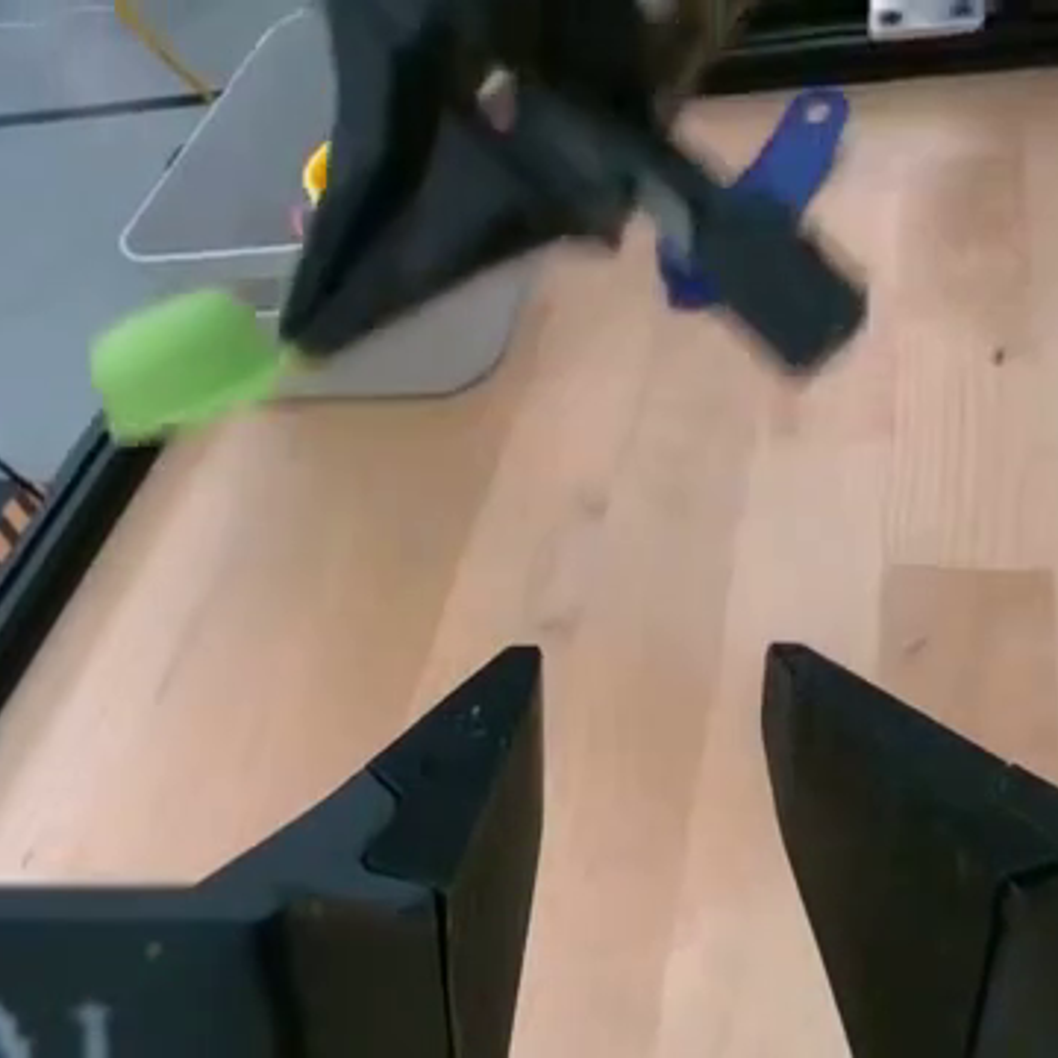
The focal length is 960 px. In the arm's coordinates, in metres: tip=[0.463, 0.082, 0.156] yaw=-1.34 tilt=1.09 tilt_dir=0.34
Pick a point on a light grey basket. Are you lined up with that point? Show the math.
Light grey basket: pixel (433, 342)
Where the gripper would land if lowered vertically: (760, 1054)
Offset right in the image ≈ -0.089 m
Offset up in the image ≈ 0.243 m
Image right, in the arm's axes = (cos(yaw), sin(yaw)) = (cos(-1.34), sin(-1.34)) = (0.229, -0.973)
Image up, in the arm's axes = (-sin(yaw), cos(yaw)) = (0.973, 0.229)
Move = offset right × image right + offset up × image up = -0.089 × (0.229, -0.973) + 0.243 × (0.973, 0.229) = (0.216, 0.142) m
New position = tip + move = (0.463, 0.082) + (0.216, 0.142) = (0.679, 0.224) m
Distance to move = √(0.216² + 0.142²) = 0.258 m
Lined up (within 0.02 m)? 0.258 ≥ 0.02, so no
